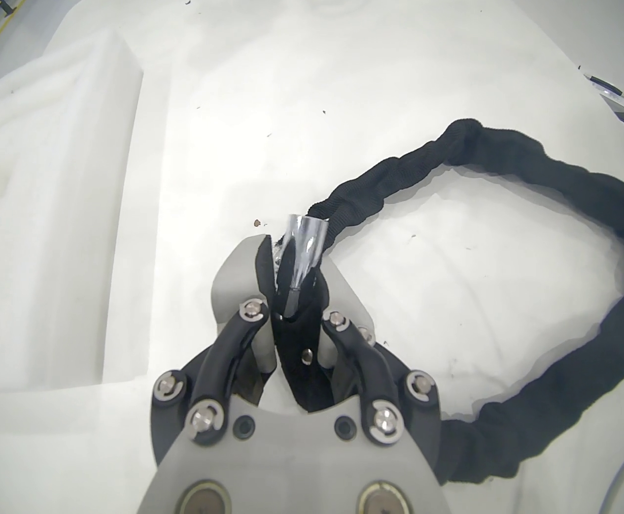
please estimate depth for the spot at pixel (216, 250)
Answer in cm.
14.6 cm.
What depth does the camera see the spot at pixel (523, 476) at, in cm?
9.6 cm.
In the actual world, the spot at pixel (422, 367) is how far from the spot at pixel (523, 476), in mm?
65 mm.
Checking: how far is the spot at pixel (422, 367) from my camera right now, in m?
0.115 m.
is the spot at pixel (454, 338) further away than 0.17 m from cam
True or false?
False.
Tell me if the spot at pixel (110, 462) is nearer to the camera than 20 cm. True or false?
True.
